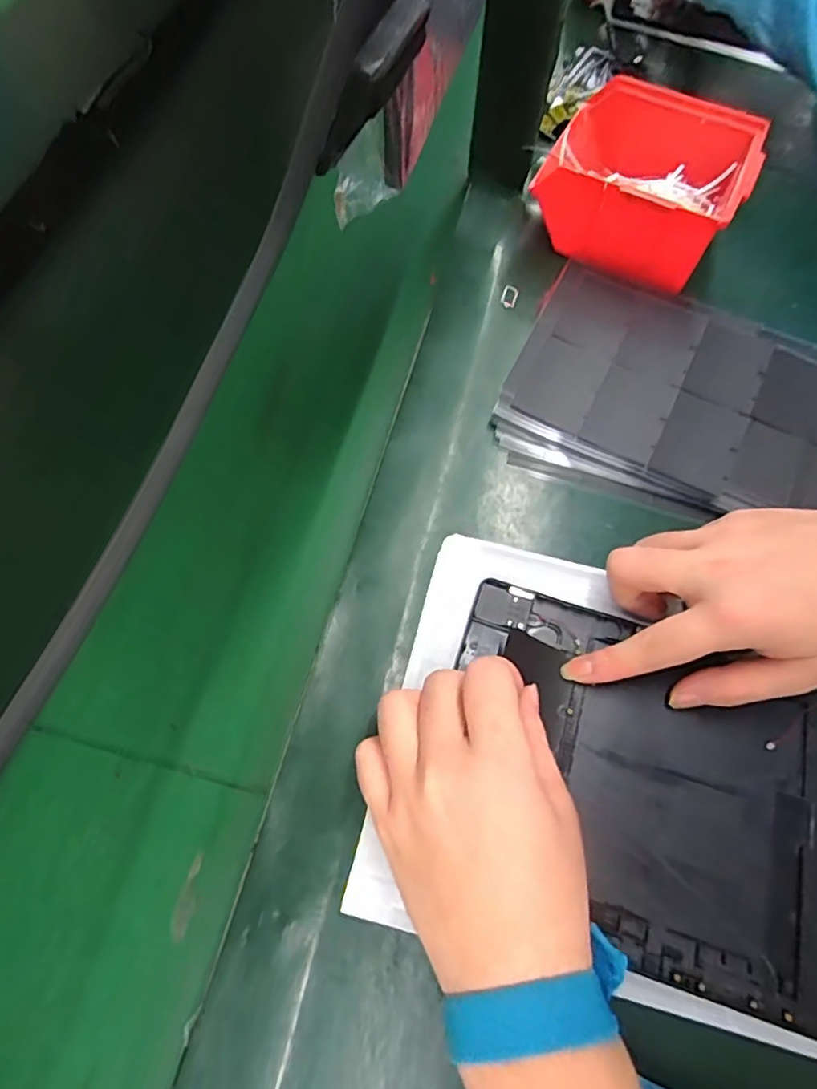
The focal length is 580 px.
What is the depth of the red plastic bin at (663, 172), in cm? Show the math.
Endpoints: (552, 148), (735, 216)
True size ≈ 14.5 cm
Apparent size = sqrt((735 - 552)^2 + (216 - 148)^2) = 195 px
Distance = focal length * true size / apparent size = 580 * 14.5 / 195 = 43.1 cm
